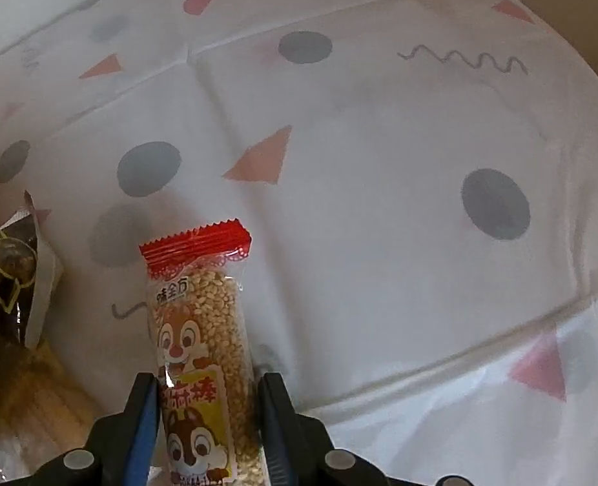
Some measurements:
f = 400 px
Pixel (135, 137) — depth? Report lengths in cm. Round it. Its depth is about 17 centimeters.
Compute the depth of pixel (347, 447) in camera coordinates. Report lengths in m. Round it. Approximately 0.11 meters.
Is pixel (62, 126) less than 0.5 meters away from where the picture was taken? yes
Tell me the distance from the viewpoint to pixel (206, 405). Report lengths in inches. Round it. 4 inches, roughly.
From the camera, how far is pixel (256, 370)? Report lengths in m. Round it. The camera is 0.12 meters from pixel (256, 370).
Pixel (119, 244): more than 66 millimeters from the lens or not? yes
